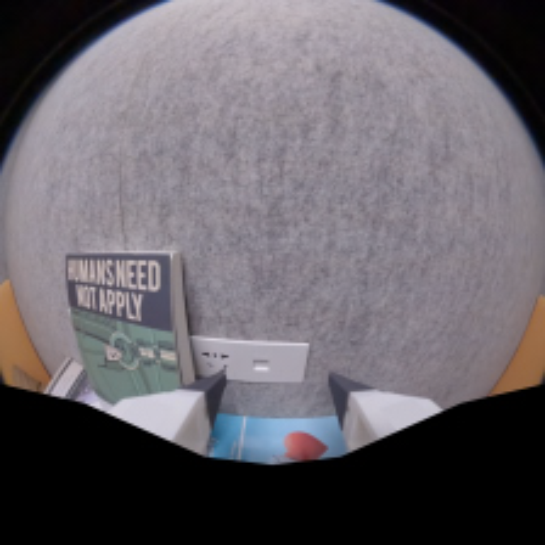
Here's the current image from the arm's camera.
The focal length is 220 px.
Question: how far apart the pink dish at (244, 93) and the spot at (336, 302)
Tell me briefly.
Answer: I don't see any pink dish in this image.

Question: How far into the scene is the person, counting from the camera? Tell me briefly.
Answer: There isn't a person in this view.

Question: Give a pixel on the grey felt wall, and its distance along the optical axis in mm.
Answer: (305, 195), 121 mm

Question: Estimate the distance from the camera to the spot at (237, 166). Use a full sentence.
Answer: From the lens, the spot at (237, 166) is about 116 mm away.

Question: I need to know which is nearer the camera, the spot at (354, 329) or the blue-covered book at (261, 439). Use a full sentence.
Answer: Of the blue-covered book at (261, 439) and the spot at (354, 329), the one nearer the lens is the spot at (354, 329).

